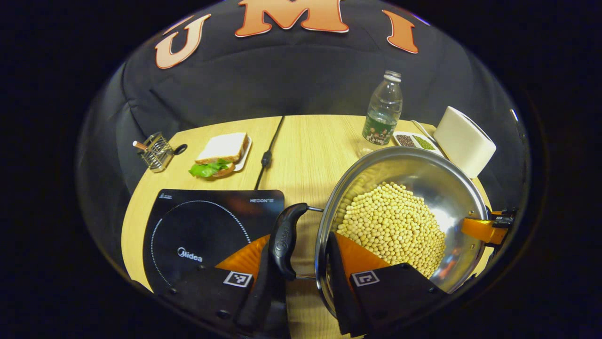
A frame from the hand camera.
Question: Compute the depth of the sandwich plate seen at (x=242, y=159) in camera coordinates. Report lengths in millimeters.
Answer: 291 mm

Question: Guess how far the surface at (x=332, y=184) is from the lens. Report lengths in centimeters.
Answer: 24.0 cm

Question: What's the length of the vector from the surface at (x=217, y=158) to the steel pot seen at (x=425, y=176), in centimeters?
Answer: 37.7 cm

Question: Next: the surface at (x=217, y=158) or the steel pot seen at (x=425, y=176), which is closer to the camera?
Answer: The steel pot seen at (x=425, y=176)

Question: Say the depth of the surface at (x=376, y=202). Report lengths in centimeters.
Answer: 18.7 cm

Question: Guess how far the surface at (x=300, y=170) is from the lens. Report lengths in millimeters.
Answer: 265 mm

